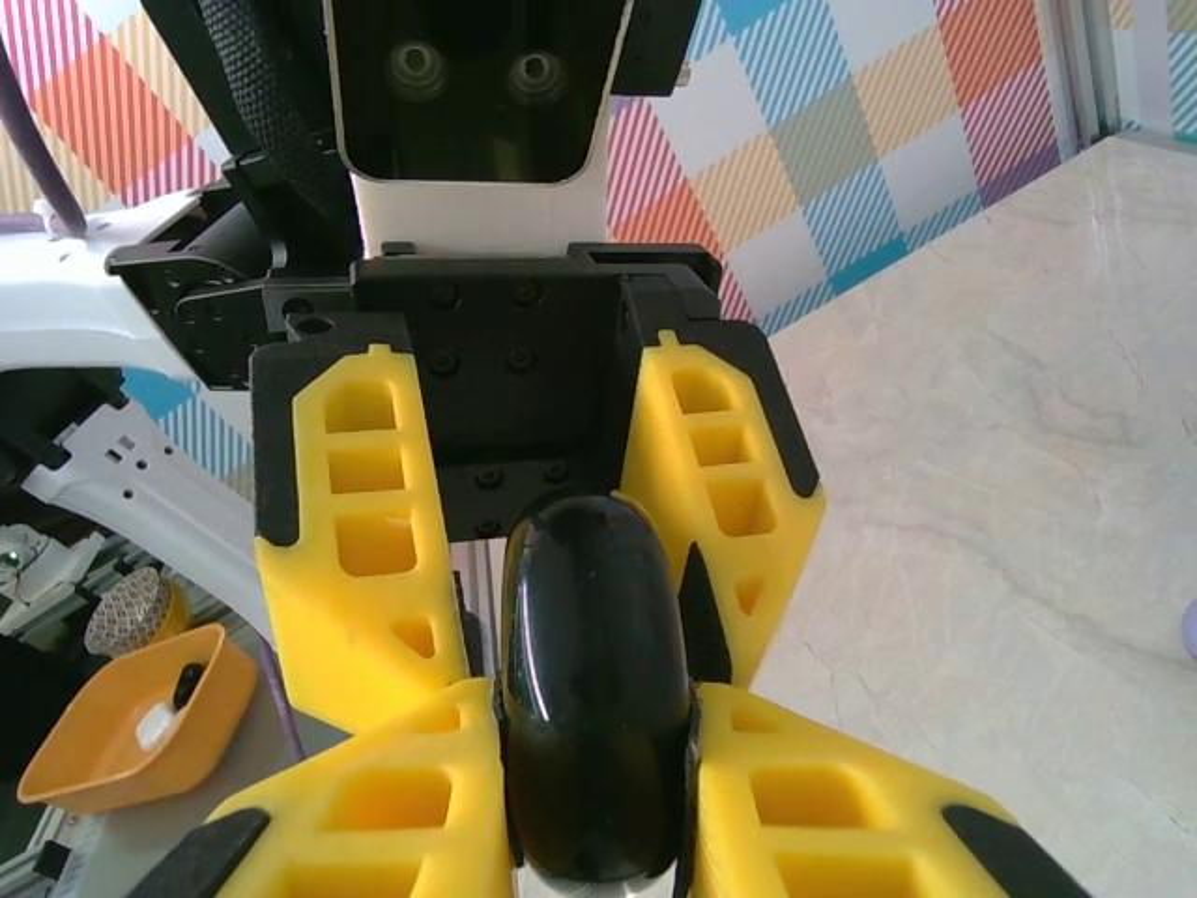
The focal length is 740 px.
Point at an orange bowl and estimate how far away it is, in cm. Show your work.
Location: (88, 758)
Edges: (66, 809), (231, 644)
Span in pixels = √((231 - 66)² + (809 - 644)²) = 233 px
Physical span ≈ 22.3 cm
Depth = focal length × physical span / span in pixels = 740 × 22.3 / 233 = 70.8 cm
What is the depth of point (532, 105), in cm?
11.5
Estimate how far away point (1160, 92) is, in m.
0.650
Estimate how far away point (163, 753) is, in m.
0.652
